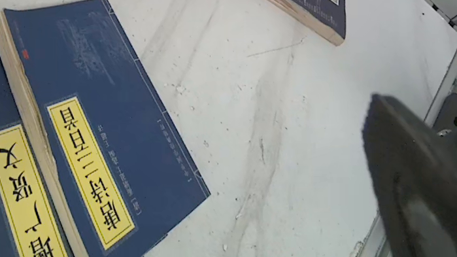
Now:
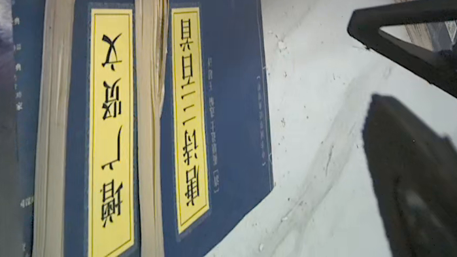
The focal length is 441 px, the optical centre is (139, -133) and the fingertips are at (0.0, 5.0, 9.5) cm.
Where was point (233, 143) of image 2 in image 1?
[145, 175]
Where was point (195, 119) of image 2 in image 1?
[98, 170]
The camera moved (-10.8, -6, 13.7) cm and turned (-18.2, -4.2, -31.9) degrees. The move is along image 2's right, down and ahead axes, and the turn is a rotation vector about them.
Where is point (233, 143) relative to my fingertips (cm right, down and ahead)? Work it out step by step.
In image 1: (145, 175)
Lens distortion: small
With the camera's turn undone = (145, 175) rotated by (18.2, 4.2, 31.9) degrees = (68, -23)
Disparity in y = -23 - 143 = -166 px
Pixels from centre = -23 - (-133) = 110 px
Depth = (focal length * move down - pixels from centre * move ahead) / disparity = (441 * (-6) - 110 * 13.7) / (-166) = (-2646 - 1507) / (-166) = -4153 / (-166) = 25.0 cm
Right of the camera: about 5.3 cm
Down from the camera: about 14.6 cm
Offset = (right, down, depth) - fingertips = (5.3, 14.6, 25.0) - (0.0, 5.0, 9.5) = (5.3, 9.6, 15.5) cm
Between the fingers? no
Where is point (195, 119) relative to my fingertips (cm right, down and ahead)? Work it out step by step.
In image 1: (98, 170)
Lens distortion: small
With the camera's turn undone = (98, 170) rotated by (18.2, 4.2, 31.9) degrees = (35, -48)
Disparity in y = -48 - 119 = -167 px
Pixels from centre = -48 - (-133) = 85 px
Depth = (focal length * move down - pixels from centre * move ahead) / disparity = (441 * (-6) - 85 * 13.7) / (-167) = (-2646 - 1164.5) / (-167) = -3810.5 / (-167) = 22.8 cm
Right of the camera: about 2.9 cm
Down from the camera: about 12.2 cm
Offset = (right, down, depth) - fingertips = (2.9, 12.2, 22.8) - (0.0, 5.0, 9.5) = (2.9, 7.2, 13.3) cm
Between the fingers? no
